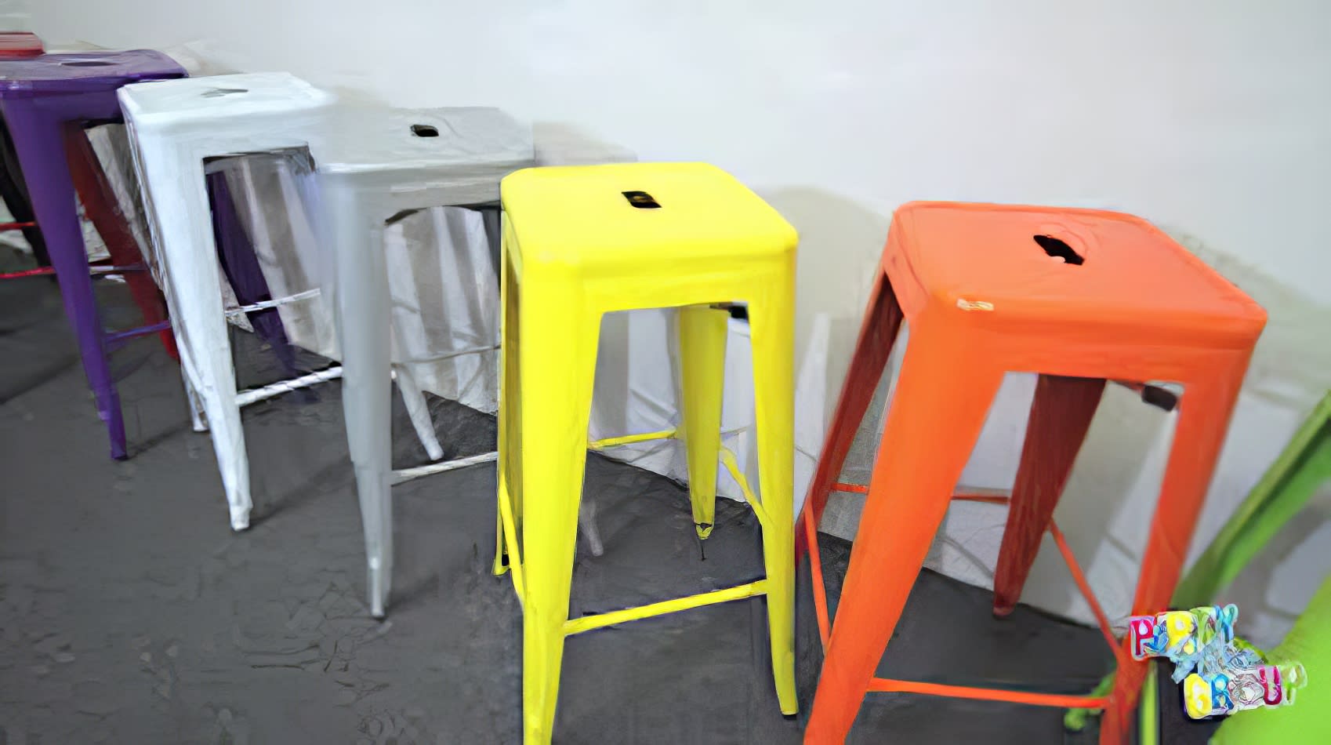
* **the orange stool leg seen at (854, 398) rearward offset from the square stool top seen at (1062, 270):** 0.32 metres.
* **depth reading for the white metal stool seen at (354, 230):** 1.26 metres.
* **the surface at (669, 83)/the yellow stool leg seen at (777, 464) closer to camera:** The yellow stool leg seen at (777, 464).
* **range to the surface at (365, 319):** 1.31 metres.
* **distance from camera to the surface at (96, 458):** 1.95 metres.
